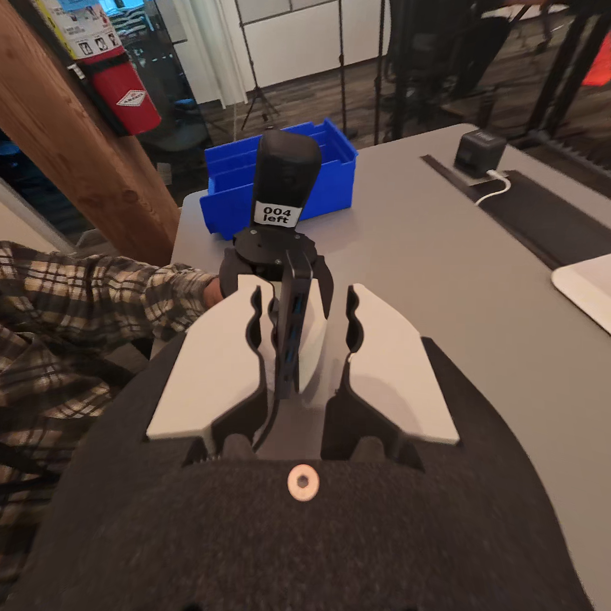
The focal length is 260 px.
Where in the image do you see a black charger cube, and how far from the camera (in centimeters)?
[479, 152], 47.9 centimeters

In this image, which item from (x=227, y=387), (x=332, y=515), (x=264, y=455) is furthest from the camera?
(x=264, y=455)

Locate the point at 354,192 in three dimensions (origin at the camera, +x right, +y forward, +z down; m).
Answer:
(0.104, 0.550, -0.243)

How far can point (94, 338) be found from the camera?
1.193ft

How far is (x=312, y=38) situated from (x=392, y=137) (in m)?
4.107

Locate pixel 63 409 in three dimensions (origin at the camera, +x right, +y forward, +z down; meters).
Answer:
(-0.290, 0.308, 0.125)

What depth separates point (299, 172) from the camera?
0.597ft

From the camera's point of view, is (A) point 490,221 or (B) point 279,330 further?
(A) point 490,221

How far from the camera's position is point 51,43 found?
46.6cm

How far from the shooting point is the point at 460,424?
0.064m

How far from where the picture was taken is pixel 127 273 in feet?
1.156

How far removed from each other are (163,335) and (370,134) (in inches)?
112.08

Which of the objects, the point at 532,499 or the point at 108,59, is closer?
the point at 532,499

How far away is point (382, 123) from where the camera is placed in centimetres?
257.8

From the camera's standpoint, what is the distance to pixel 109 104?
21.79 inches

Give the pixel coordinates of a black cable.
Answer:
(272, 420)

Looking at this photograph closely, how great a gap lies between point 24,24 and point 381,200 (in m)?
0.698

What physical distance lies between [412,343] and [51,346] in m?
0.438

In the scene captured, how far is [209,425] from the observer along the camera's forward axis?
62 millimetres

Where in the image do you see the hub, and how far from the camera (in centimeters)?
[291,330], 14.4 centimeters
